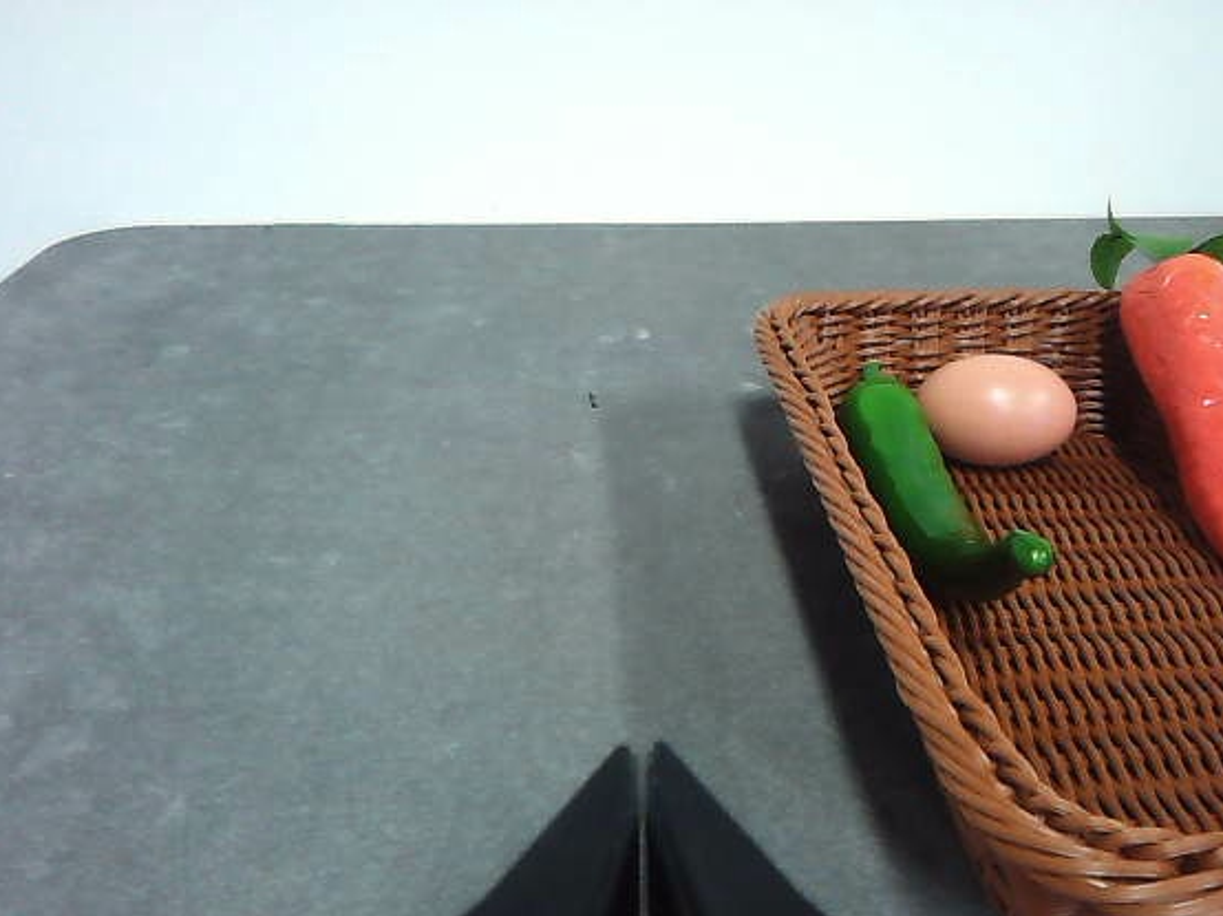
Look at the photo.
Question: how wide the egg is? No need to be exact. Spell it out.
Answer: fifty-seven millimetres

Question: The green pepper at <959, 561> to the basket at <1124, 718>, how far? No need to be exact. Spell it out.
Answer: sixty-three millimetres

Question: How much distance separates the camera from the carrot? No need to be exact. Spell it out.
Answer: three hundred seventy-five millimetres

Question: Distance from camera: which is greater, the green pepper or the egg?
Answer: the egg

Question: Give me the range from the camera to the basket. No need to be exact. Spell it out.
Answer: two hundred eighty-six millimetres

